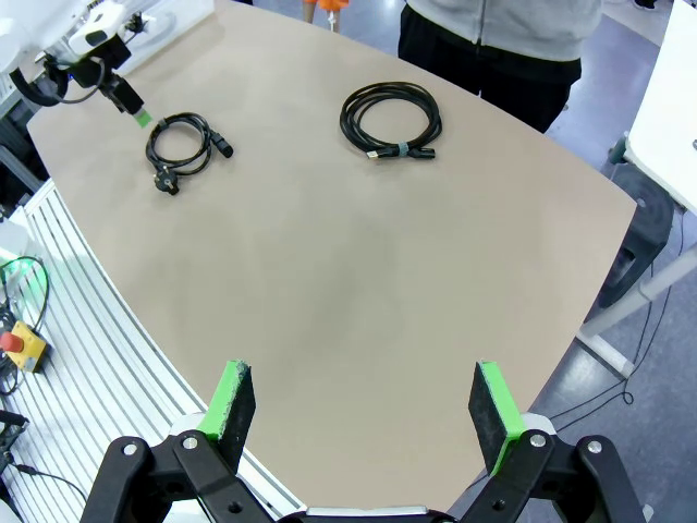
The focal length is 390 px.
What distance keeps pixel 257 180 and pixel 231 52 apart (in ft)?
1.189

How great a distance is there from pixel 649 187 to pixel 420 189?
103.3cm

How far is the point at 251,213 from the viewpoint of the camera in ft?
1.721

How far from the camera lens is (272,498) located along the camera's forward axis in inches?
20.04

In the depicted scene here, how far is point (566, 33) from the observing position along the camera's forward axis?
51.9cm

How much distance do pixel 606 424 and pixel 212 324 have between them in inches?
53.10

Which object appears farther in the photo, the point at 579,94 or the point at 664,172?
the point at 579,94

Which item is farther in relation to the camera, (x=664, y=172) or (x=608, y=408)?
(x=608, y=408)

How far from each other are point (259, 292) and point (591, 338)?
1.237m

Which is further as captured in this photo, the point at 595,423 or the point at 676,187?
the point at 595,423

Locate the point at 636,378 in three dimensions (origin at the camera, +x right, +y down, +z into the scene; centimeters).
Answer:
(107.5, 39.8, 116.0)

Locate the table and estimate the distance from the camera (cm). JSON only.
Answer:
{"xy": [381, 272], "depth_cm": 47.3}

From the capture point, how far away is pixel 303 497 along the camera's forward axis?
377 mm

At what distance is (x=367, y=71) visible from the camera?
2.044ft

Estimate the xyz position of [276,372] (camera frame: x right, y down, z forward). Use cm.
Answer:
(-8.4, 11.4, 43.6)

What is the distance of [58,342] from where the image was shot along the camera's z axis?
638 mm

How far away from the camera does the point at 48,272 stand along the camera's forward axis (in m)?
0.709

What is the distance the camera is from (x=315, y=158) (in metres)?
0.551
